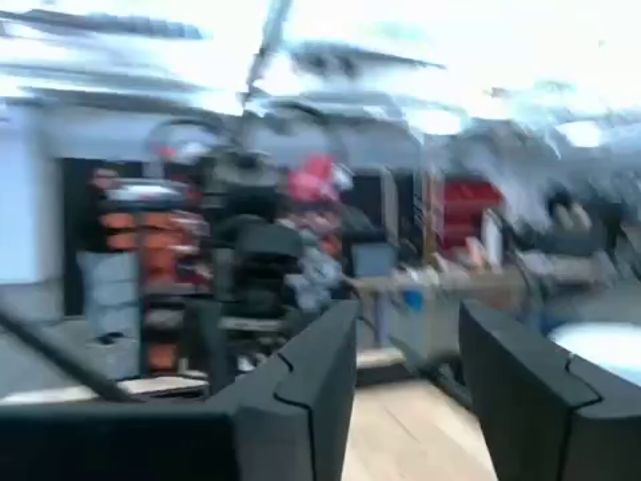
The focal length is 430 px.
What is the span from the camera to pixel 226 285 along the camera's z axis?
0.401m

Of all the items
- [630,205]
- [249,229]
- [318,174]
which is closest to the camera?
[249,229]

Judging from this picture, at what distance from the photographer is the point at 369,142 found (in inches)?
194.64

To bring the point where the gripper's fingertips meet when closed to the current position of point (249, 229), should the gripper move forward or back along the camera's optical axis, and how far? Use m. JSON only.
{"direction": "forward", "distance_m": 0.292}

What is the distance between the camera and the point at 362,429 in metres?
0.634

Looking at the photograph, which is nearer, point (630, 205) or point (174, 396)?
point (174, 396)

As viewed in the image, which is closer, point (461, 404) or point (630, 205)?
point (461, 404)

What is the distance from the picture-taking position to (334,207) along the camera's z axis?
95.19 inches

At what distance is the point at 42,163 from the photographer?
4391mm

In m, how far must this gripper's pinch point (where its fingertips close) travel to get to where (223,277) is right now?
0.319

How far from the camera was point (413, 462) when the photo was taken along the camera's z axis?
1.777ft

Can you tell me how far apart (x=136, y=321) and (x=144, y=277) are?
26.4 cm

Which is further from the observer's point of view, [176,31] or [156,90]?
[156,90]

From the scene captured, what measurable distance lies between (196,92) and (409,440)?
430.5 cm

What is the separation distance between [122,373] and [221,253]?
8.281 ft

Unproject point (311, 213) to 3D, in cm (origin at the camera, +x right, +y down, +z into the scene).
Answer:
(-4.2, -15.1, 241.0)

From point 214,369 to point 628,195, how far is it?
18.534ft

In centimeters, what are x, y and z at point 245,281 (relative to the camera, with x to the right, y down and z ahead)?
(-6.7, 3.7, 39.7)

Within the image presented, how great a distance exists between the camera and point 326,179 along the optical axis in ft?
7.845

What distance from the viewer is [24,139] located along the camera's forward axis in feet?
14.406

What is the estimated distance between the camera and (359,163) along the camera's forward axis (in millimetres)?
4950

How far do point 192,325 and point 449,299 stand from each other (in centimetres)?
460.9

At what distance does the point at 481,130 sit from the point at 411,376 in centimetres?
469.4

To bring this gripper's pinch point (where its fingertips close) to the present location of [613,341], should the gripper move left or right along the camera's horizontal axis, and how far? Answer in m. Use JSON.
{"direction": "right", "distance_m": 0.224}

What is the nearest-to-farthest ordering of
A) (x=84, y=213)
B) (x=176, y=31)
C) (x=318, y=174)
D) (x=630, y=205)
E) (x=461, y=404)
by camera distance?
1. (x=461, y=404)
2. (x=318, y=174)
3. (x=176, y=31)
4. (x=84, y=213)
5. (x=630, y=205)

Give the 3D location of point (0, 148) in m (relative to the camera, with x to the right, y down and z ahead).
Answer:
(-3.011, -0.866, 4.381)

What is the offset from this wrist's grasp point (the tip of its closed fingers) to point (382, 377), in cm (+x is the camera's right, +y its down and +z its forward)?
(9.4, 23.6, 68.5)
